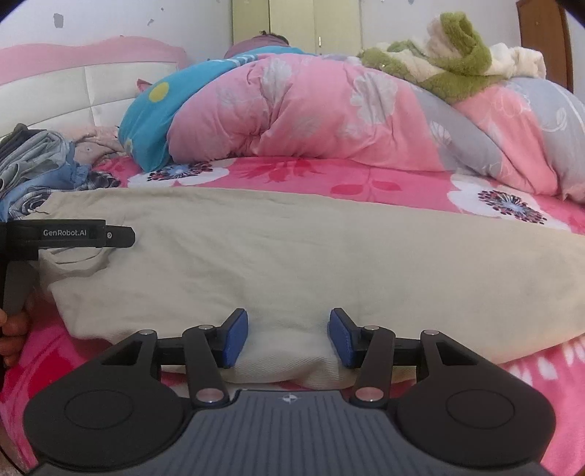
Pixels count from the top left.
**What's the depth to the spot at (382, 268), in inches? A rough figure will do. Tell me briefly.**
8 in from the camera.

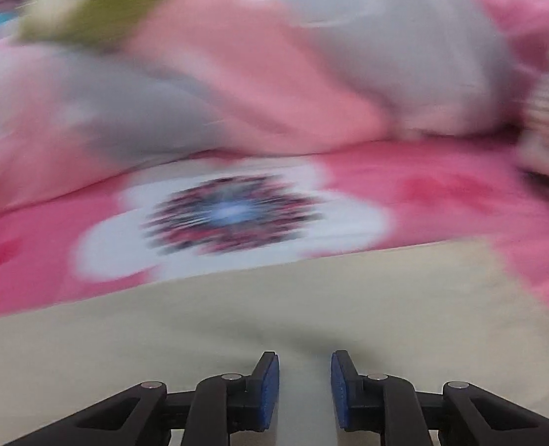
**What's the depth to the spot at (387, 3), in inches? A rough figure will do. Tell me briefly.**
13 in from the camera.

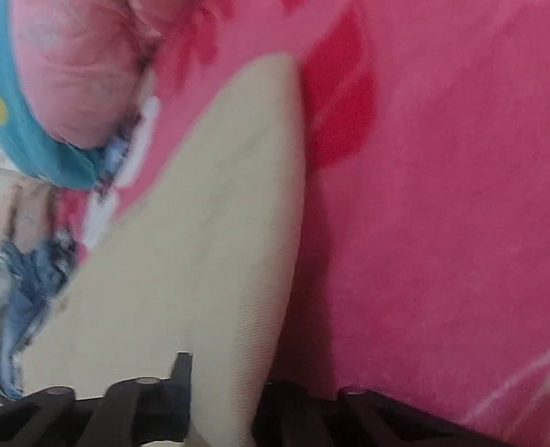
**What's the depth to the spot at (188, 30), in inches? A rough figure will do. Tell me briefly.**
14 in from the camera.

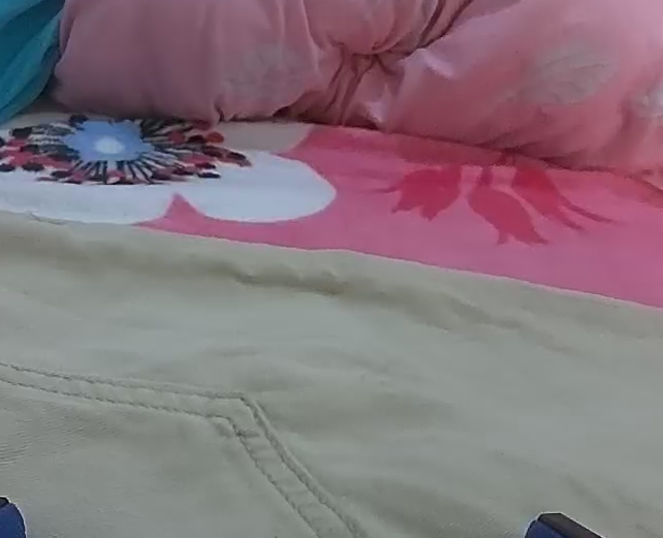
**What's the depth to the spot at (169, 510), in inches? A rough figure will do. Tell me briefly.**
6 in from the camera.

